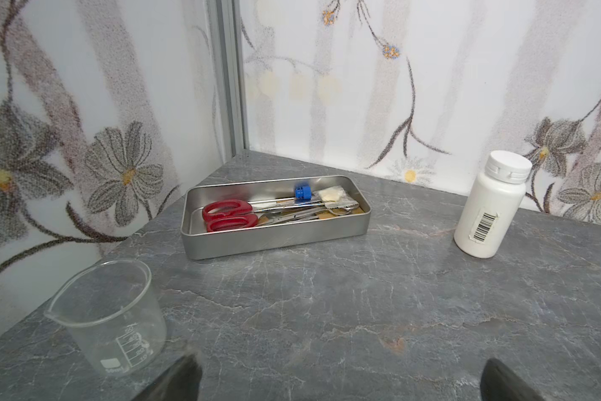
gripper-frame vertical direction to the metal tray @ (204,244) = Down.
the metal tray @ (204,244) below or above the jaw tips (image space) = Above.
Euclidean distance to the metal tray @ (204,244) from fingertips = 22 cm.
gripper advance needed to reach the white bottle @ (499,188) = 21 cm.
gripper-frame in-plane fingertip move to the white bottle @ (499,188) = Right 17 cm; down 3 cm.
